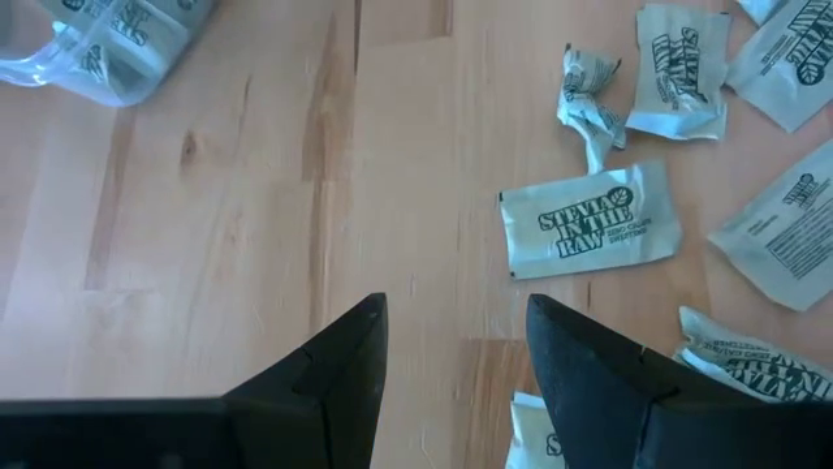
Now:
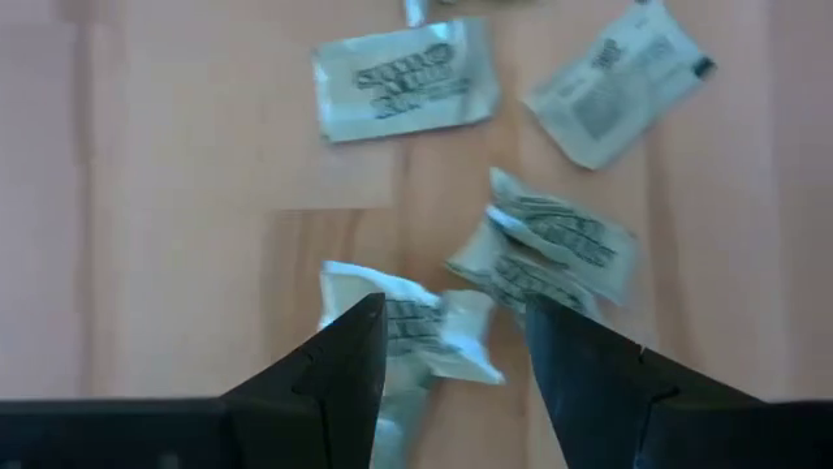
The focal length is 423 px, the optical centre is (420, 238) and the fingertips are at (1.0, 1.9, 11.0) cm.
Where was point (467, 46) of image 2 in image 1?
[646, 188]
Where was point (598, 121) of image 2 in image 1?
[799, 259]
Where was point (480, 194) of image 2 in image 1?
[668, 334]
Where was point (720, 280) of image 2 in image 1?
out of view
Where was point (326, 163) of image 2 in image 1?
[511, 298]
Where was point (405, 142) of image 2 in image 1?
[587, 279]
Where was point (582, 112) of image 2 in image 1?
[779, 250]
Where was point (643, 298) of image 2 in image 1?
out of view
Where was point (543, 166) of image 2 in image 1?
[738, 306]
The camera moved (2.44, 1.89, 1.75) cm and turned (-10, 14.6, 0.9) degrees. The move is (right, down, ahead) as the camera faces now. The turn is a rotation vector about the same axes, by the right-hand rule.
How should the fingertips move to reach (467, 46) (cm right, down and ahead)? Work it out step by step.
Match in image 1: (646, 188)
Lens distortion: small
Without the rotation = (646, 188) rotated by (10, -14.6, -0.9) degrees = (525, 116)
Parallax in y = 116 - 46 = 70 px
Pixels from centre = 116 - 238 = -122 px
Depth = (focal length * move down - pixels from centre * move ahead) / parallax = (423 * 1.89 - (-122) * 1.75) / 70 = (799.47 - (-213.5)) / 70 = 1012.97 / 70 = 14.5 cm
Right of the camera = (x - centre x) * depth / focal length = (467 - 420) * 14.5 / 423 = 1.6 cm
Down from the camera = (y - centre y) * depth / focal length = (46 - 238) * 14.5 / 423 = -6.6 cm
From the fingertips = (right, down, depth) - fingertips = (1.6, -6.6, 14.5) - (1.0, 1.9, 11.0) = (0.6, -8.5, 3.5) cm
Between the fingers? no
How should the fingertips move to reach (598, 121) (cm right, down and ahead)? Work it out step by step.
Match in image 1: (799, 259)
Lens distortion: small
Without the rotation = (799, 259) rotated by (10, -14.6, -0.9) degrees = (639, 183)
Parallax in y = 183 - 121 = 62 px
Pixels from centre = 183 - 238 = -55 px
Depth = (focal length * move down - pixels from centre * move ahead) / parallax = (423 * 1.89 - (-55) * 1.75) / 62 = (799.47 - (-96.25)) / 62 = 895.72 / 62 = 14.4 cm
Right of the camera = (x - centre x) * depth / focal length = (598 - 420) * 14.4 / 423 = 6.1 cm
Down from the camera = (y - centre y) * depth / focal length = (121 - 238) * 14.4 / 423 = -4.0 cm
From the fingertips = (right, down, depth) - fingertips = (6.1, -4.0, 14.4) - (1.0, 1.9, 11.0) = (5.1, -5.9, 3.4) cm
Between the fingers? no
